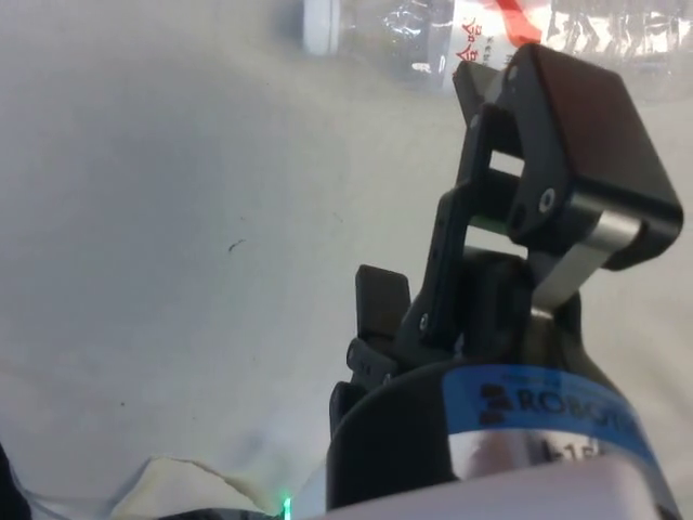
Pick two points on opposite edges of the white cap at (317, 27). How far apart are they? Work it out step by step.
Physical span: about 1.8 cm
Edges: (303, 27), (338, 27)
Span in pixels = 338 - 303 = 35 px
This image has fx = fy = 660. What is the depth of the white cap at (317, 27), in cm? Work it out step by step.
Distance from the camera = focal length * physical span / span in pixels = 660 * 1.8 / 35 = 33.9 cm
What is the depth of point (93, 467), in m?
0.653
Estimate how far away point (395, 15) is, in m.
0.331
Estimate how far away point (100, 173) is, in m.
0.435
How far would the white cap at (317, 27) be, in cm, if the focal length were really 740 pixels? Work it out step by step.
Distance from the camera = focal length * physical span / span in pixels = 740 * 1.8 / 35 = 38.1 cm
